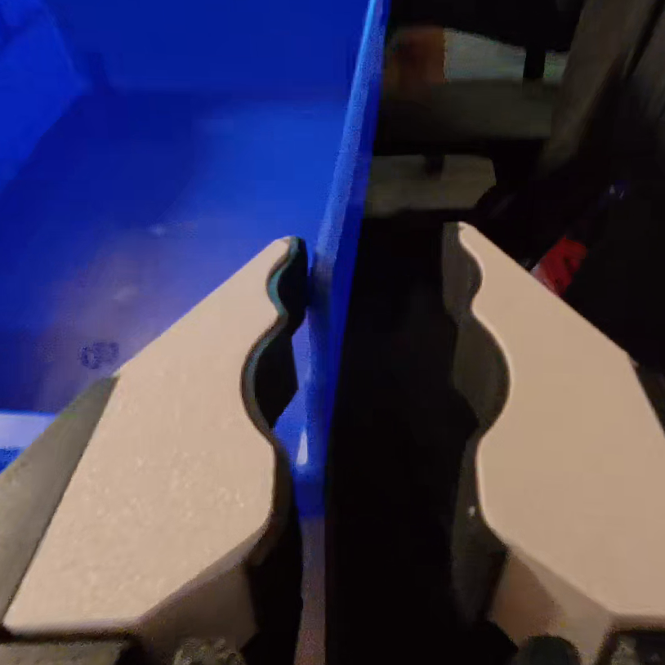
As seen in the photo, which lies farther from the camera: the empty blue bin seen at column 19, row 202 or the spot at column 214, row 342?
The empty blue bin seen at column 19, row 202
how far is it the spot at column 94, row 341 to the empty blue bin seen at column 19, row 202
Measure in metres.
0.112 metres
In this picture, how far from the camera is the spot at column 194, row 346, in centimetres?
10.1 centimetres
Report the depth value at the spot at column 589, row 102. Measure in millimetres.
300 millimetres
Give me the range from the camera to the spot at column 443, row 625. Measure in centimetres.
18.5 centimetres
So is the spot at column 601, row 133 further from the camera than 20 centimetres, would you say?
Yep
